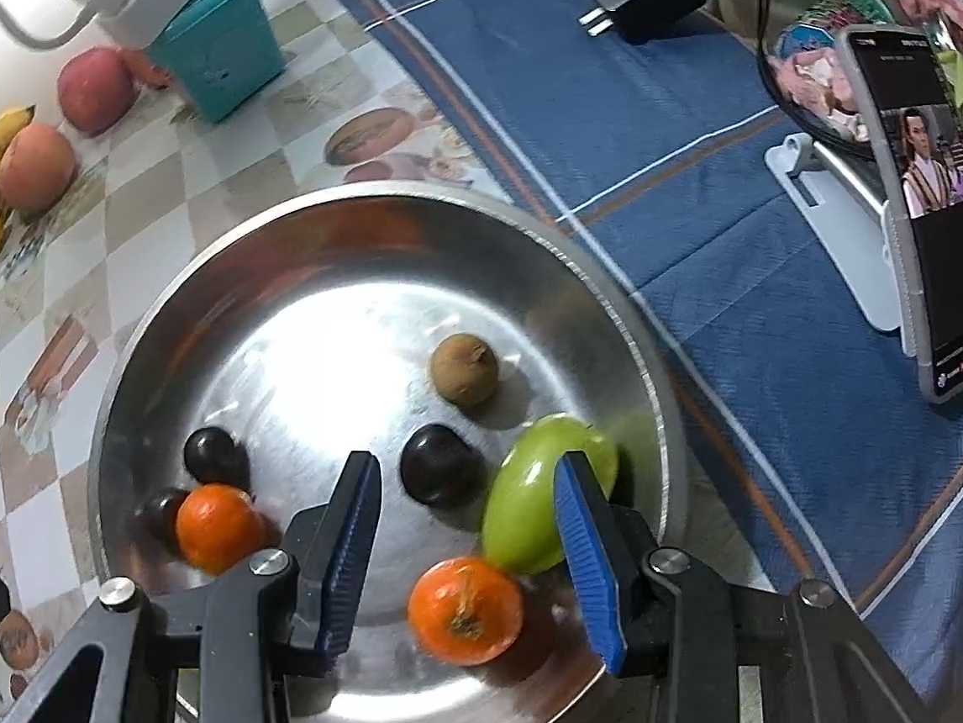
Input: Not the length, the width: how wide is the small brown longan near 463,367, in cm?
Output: roughly 2.4 centimetres
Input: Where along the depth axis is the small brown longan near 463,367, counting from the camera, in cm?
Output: It's roughly 18.1 centimetres from the lens.
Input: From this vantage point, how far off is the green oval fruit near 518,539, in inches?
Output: The depth is 5.8 inches.
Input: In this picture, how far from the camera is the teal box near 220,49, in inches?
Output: It's roughly 10.3 inches from the lens.
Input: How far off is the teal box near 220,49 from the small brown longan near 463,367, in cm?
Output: Roughly 25.6 centimetres in a straight line.
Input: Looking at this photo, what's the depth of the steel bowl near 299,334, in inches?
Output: Approximately 8.8 inches.
